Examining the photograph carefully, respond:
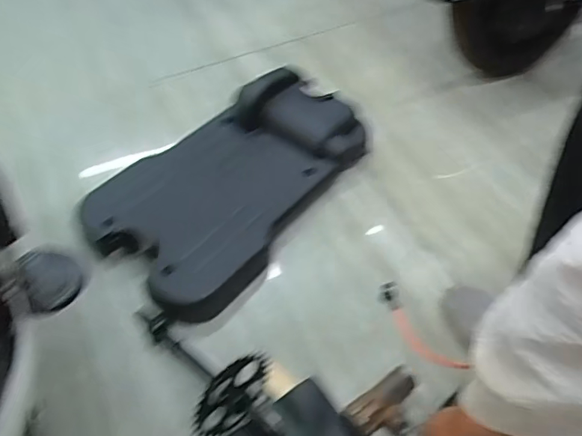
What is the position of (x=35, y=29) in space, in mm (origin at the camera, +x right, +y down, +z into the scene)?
(-665, -492, 1252)

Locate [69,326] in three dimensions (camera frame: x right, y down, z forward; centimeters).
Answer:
(-29.5, 14.4, 64.0)

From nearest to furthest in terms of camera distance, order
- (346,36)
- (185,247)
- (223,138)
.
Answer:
(185,247) → (223,138) → (346,36)

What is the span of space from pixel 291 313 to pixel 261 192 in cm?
20.0

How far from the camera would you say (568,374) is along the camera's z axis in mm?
284

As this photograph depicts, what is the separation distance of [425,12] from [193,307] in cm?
93.9

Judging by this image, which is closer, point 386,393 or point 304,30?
point 386,393

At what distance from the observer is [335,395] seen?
1.981ft

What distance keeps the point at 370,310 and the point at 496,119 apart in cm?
50.8

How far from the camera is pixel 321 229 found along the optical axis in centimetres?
77.2

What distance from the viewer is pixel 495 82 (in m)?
1.017

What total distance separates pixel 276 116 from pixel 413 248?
1.060ft

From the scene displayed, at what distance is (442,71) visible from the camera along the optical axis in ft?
3.330

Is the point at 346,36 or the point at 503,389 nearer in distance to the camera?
the point at 503,389

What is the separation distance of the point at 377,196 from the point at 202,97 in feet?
1.327

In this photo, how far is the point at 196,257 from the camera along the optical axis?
694mm

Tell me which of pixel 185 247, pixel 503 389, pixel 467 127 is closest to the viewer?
pixel 503 389

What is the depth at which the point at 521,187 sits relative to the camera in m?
0.822

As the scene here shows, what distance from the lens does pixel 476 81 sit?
1.012 m

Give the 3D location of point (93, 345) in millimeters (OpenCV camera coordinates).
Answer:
(-261, 168, 637)

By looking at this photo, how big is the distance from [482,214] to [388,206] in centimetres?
15.3

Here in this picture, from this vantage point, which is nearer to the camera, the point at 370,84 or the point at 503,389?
the point at 503,389

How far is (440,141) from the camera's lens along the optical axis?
89.8 centimetres
